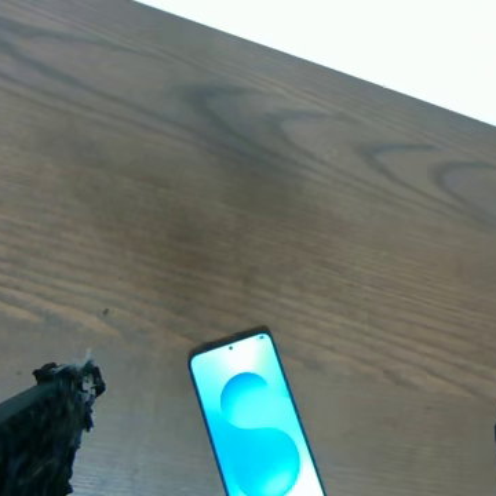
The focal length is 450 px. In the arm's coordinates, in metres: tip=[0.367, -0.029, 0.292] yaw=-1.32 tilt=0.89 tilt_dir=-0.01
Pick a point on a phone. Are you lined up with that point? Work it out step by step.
Phone: at (265, 462)
Where the gripper would land if it went straight down: (178, 425)
Gap right in the picture ≈ 0.071 m
Gap up in the picture ≈ -0.026 m
Picture right, in the arm's axes = (cos(yaw), sin(yaw)) = (cos(-1.32), sin(-1.32)) = (0.248, -0.969)
Picture up, in the arm's axes = (-sin(yaw), cos(yaw)) = (0.969, 0.248)
Move = gap right × picture right + gap up × picture up = 0.071 × (0.248, -0.969) + (-0.026) × (0.969, 0.248) = (-0.008, -0.075) m
New position = tip + move = (0.367, -0.029) + (-0.008, -0.075) = (0.359, -0.104) m
Length of the move = √((-0.008)² + (-0.075)²) = 0.075 m
Lined up (within 0.02 m)? 0.075 ≥ 0.02, so no
